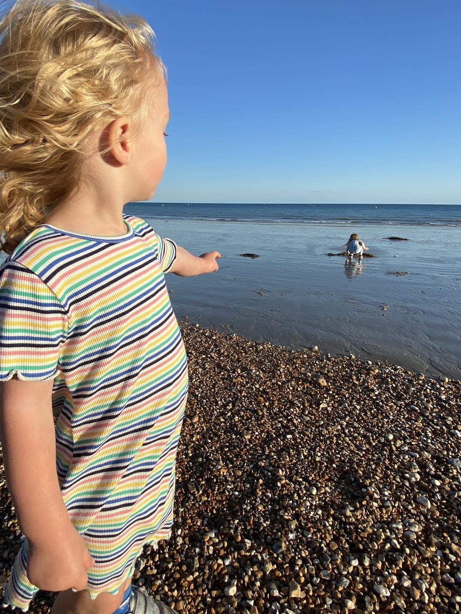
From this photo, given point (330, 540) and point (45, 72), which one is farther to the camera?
point (330, 540)

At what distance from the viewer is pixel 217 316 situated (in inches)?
349

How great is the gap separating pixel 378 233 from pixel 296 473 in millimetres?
30240

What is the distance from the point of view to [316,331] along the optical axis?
8080mm

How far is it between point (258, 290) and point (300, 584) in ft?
29.2

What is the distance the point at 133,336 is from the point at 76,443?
423mm

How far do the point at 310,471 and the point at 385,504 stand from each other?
617mm

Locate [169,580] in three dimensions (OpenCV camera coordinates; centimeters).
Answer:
(-37, 164, 255)

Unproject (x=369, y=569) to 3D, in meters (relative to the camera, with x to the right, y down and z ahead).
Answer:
(0.85, 1.63, 2.74)

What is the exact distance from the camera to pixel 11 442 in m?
1.13

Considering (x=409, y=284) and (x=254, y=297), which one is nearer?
(x=254, y=297)

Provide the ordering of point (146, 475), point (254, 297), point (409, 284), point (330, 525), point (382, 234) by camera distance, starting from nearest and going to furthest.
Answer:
point (146, 475)
point (330, 525)
point (254, 297)
point (409, 284)
point (382, 234)

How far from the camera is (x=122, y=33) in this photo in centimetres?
140

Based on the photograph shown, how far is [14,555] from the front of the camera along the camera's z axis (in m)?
2.54

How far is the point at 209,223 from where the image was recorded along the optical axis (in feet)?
133

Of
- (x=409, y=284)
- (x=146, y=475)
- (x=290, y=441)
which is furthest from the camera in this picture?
(x=409, y=284)

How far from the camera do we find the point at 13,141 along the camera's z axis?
1.28 meters

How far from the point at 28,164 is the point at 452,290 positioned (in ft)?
40.8

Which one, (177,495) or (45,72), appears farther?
(177,495)

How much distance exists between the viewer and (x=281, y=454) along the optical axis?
3.89 metres

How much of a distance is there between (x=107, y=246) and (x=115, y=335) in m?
0.31

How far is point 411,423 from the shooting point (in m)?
4.70

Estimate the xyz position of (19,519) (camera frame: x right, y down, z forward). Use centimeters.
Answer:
(-60, 60, 116)
